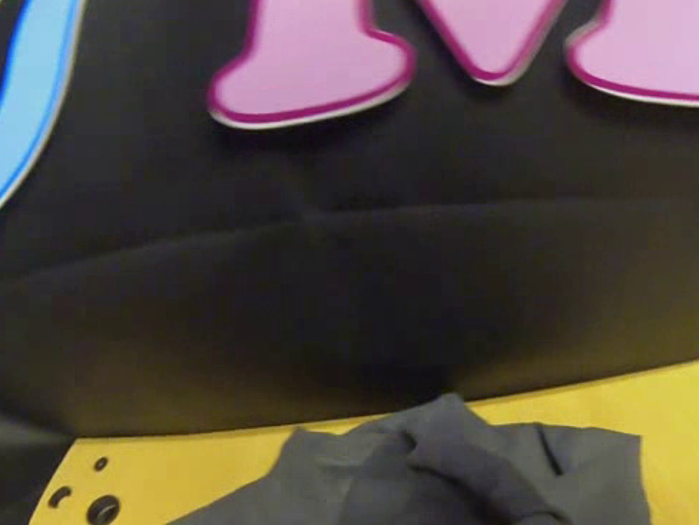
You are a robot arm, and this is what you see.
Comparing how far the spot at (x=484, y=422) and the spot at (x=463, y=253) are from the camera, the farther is the spot at (x=484, y=422).
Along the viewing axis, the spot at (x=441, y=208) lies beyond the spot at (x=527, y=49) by seven centimetres.
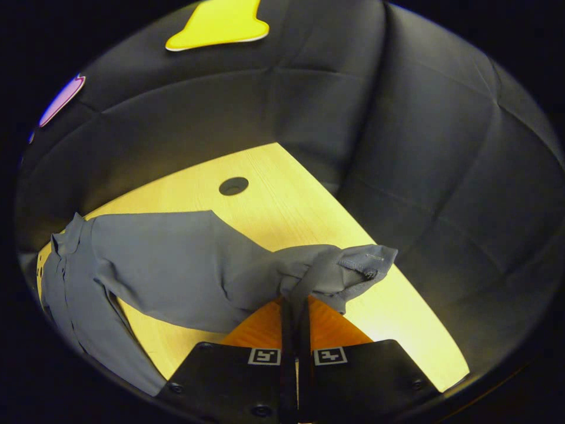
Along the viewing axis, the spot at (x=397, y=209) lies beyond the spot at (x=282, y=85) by thirteen centimetres.
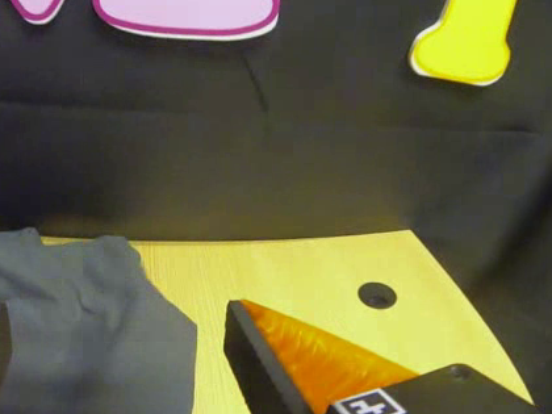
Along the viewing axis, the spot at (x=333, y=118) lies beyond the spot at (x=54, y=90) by twelve centimetres.
